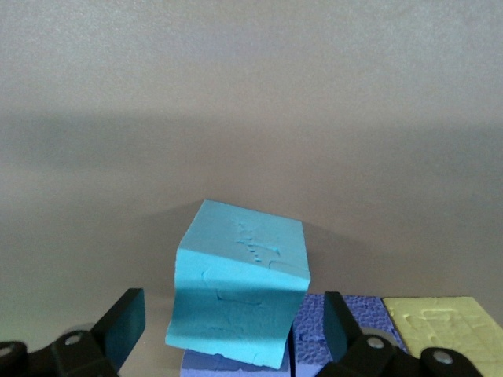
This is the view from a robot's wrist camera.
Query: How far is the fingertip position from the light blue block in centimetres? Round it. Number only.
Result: 4
